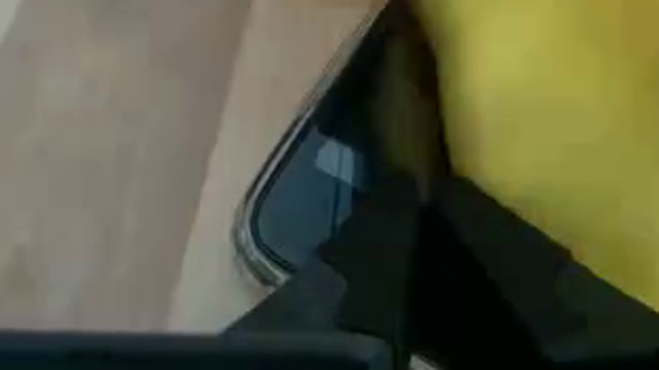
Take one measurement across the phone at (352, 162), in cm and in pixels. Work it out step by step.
Physical span: about 4.8 cm
Edges: (270, 286), (429, 48)
Span in the image = sqrt((429 - 270)^2 + (286 - 48)^2) = 286 px
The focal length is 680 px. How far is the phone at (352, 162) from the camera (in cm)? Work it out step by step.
Depth = focal length * physical span / span in the image = 680 * 4.8 / 286 = 11.4 cm
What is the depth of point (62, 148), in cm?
11.4
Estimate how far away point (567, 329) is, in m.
0.06
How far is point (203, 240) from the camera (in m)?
0.11
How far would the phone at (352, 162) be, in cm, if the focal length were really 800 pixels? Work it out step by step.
Depth = focal length * physical span / span in the image = 800 * 4.8 / 286 = 13.4 cm
